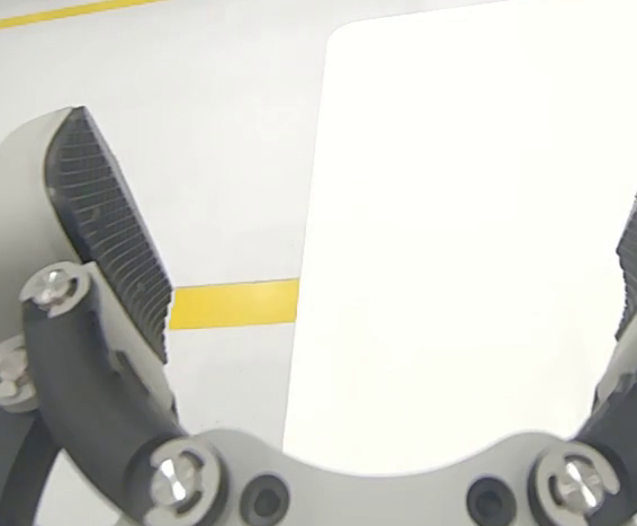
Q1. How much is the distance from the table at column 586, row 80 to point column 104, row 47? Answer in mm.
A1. 2017mm

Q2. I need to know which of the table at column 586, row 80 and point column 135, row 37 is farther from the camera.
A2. point column 135, row 37

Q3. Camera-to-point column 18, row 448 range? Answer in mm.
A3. 87mm

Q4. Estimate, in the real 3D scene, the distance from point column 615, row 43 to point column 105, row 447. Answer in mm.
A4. 448mm

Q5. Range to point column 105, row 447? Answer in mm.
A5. 75mm

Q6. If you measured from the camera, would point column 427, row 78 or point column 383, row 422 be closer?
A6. point column 383, row 422

